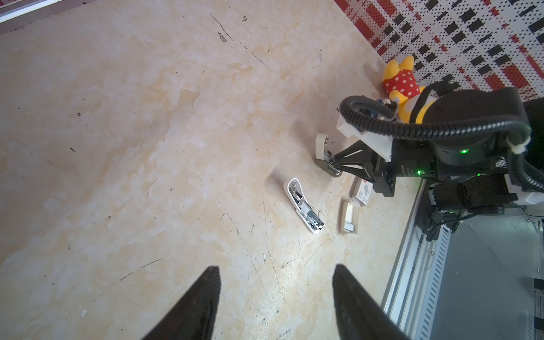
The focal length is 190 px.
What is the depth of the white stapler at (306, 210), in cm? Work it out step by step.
True size ≈ 10.6 cm
Edge pixels: (288, 181), (319, 231)
Size in the image = √((319 − 288)² + (231 − 181)²) = 59 px
Distance = focal length × true size ÷ size in the image = 190 × 10.6 ÷ 59 = 34.1 cm
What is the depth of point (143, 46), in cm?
31.6
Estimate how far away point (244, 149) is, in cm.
34.2
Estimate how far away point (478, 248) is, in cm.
52.2
